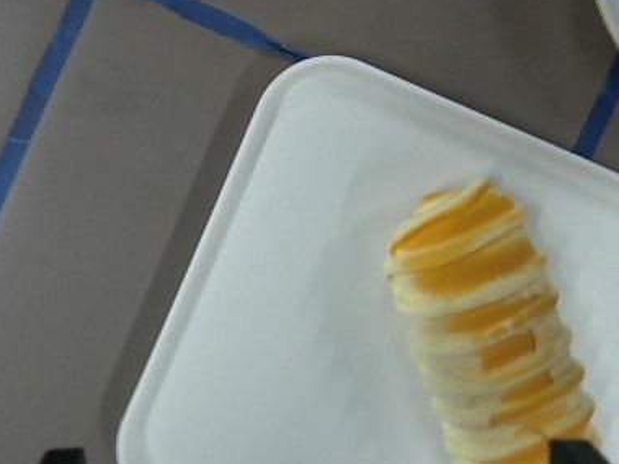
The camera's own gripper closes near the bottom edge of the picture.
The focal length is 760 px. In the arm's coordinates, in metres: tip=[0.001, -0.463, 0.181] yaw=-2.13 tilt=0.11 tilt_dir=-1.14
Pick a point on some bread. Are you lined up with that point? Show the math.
Bread: pixel (490, 342)
Going straight down, the gripper lands at: (260, 305)
Offset right in the picture ≈ 0.091 m
Offset up in the picture ≈ -0.010 m
Picture right, in the arm's axes = (cos(yaw), sin(yaw)) = (cos(-2.13), sin(-2.13)) = (-0.531, -0.848)
Picture up, in the arm's axes = (-sin(yaw), cos(yaw)) = (0.848, -0.531)
Move = offset right × picture right + offset up × picture up = 0.091 × (-0.531, -0.848) + (-0.010) × (0.848, -0.531) = (-0.057, -0.072) m
Target = tip + move = (0.001, -0.463) + (-0.057, -0.072) = (-0.056, -0.535) m
Distance to move = √((-0.057)² + (-0.072)²) = 0.092 m
Lined up (within 0.02 m)? 0.092 ≥ 0.02, so no
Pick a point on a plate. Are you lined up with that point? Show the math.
Plate: pixel (280, 432)
Going straight down, the gripper lands at: (260, 305)
Offset right in the picture ≈ 0.007 m
Offset up in the picture ≈ -0.059 m
Picture right, in the arm's axes = (cos(yaw), sin(yaw)) = (cos(-2.13), sin(-2.13)) = (-0.531, -0.848)
Picture up, in the arm's axes = (-sin(yaw), cos(yaw)) = (0.848, -0.531)
Move = offset right × picture right + offset up × picture up = 0.007 × (-0.531, -0.848) + (-0.059) × (0.848, -0.531) = (-0.054, 0.025) m
Target = tip + move = (0.001, -0.463) + (-0.054, 0.025) = (-0.053, -0.438) m
Distance to move = √((-0.054)² + 0.025²) = 0.060 m
Lined up (within 0.02 m)? 0.060 ≥ 0.02, so no
